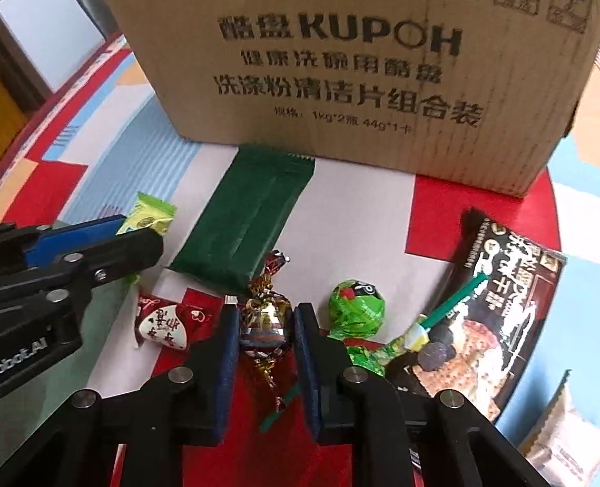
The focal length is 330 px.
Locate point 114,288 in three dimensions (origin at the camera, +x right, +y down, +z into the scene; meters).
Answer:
(-0.108, 0.028, 0.167)

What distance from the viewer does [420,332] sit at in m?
0.103

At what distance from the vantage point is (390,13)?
9.2 centimetres

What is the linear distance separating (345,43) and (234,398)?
157 mm

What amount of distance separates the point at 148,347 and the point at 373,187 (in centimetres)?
14.7

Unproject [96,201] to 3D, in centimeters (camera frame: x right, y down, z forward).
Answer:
(-14.9, -3.0, 20.4)

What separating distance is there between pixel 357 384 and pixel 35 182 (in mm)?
323

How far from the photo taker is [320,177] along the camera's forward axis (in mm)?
181

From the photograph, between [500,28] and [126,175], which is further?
[126,175]

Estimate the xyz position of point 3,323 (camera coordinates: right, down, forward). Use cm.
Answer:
(-7.6, 2.3, 5.6)

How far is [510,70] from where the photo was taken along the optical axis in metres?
0.092

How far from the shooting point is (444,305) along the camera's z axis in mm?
103

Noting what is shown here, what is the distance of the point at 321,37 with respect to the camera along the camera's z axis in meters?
0.110

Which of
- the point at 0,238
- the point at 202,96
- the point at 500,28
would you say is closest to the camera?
the point at 500,28

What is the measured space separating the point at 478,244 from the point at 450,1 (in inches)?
4.04

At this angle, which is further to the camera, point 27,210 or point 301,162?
point 27,210

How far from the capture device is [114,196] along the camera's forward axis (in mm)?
203

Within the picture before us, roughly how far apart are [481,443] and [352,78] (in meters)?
0.137

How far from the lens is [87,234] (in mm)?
126

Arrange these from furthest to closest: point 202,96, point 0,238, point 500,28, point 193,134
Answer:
1. point 193,134
2. point 202,96
3. point 0,238
4. point 500,28

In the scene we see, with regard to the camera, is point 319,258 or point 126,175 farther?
point 126,175

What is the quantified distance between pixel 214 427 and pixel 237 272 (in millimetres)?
89

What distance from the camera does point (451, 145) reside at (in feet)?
0.459
